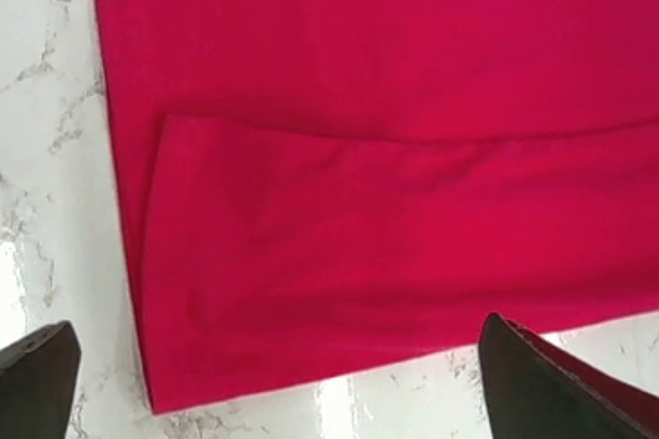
From the tips of the fingers, how far forward along the approach axis is the bright crimson-pink cloth t-shirt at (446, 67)? Reply in plain English.
Answer: The forward offset of the bright crimson-pink cloth t-shirt from the gripper's fingertips along the gripper's axis is 8.9 inches.
Left or right of the gripper: the bright crimson-pink cloth t-shirt? Reply in plain English.
Answer: To grasp the bright crimson-pink cloth t-shirt, the jaws have to slide right.
